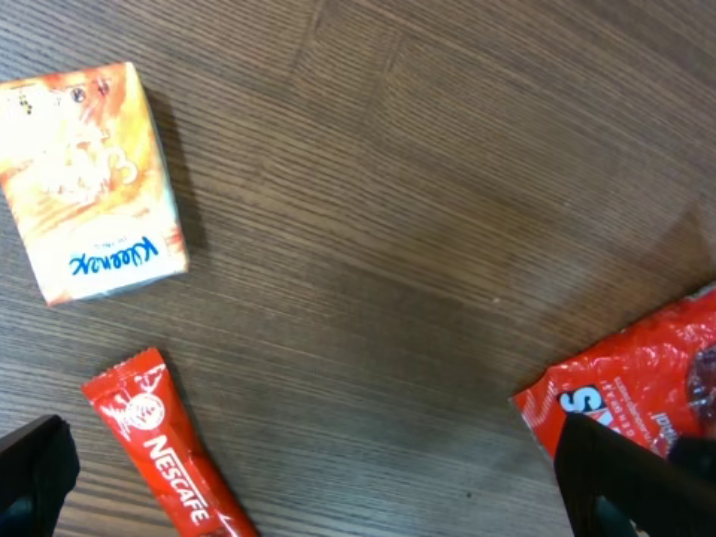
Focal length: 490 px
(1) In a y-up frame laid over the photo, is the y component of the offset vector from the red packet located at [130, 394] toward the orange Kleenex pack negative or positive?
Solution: positive
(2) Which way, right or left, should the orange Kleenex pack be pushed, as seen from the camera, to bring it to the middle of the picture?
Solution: right
